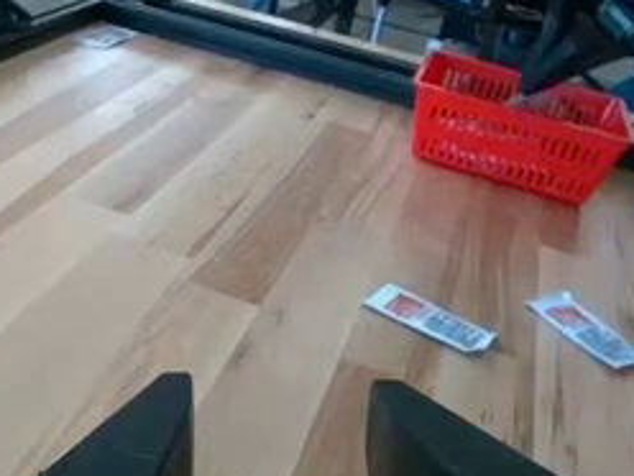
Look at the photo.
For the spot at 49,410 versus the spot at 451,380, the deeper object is the spot at 451,380.
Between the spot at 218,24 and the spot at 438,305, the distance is 46.0 cm.
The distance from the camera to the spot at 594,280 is 51.8 cm.
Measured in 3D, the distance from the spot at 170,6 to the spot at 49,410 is 58.4 cm.
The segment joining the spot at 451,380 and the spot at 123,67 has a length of 41.2 cm.
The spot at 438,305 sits 44.3 cm from the camera.
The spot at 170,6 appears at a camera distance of 80.9 cm.
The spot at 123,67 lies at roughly 66.9 cm from the camera.
